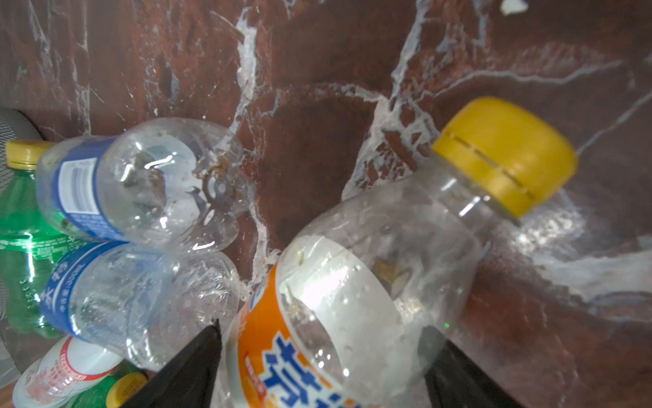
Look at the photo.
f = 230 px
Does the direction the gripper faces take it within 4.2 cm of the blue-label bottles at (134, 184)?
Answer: no
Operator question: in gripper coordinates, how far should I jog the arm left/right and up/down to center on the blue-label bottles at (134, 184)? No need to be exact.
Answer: left: 0.07 m, up: 0.05 m
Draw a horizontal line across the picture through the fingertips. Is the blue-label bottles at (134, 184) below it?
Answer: no
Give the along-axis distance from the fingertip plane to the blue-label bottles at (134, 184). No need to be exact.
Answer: 0.03 m
